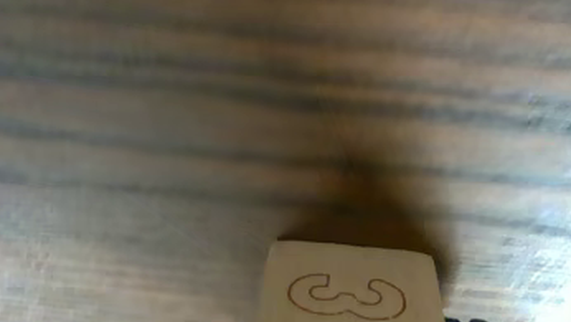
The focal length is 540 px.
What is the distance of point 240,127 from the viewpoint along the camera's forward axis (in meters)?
0.092

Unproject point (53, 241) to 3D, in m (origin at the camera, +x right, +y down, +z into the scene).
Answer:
(-0.046, 0.016, 0.109)

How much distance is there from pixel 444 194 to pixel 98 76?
63 mm

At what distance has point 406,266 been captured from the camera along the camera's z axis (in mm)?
95

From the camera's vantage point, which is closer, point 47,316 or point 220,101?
point 220,101

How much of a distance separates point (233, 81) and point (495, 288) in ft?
0.203

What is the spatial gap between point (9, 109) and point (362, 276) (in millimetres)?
69

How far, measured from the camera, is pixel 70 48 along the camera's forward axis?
0.295 ft

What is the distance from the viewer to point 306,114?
0.089 meters

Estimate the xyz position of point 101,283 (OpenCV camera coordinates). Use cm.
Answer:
(-3.8, 2.5, 11.2)

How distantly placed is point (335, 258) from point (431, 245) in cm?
1.8

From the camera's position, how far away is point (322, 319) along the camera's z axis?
0.084 m

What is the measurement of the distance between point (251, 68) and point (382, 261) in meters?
0.041

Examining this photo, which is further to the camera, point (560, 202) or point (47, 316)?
point (47, 316)

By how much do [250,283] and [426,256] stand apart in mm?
35

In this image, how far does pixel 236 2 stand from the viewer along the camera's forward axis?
0.272 feet

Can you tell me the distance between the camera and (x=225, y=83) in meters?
0.089

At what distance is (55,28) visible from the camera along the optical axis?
0.089 meters

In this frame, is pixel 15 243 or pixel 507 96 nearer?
pixel 507 96

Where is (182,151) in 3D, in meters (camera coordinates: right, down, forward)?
(-0.018, -0.002, 0.096)

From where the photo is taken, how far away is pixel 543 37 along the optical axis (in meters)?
0.079
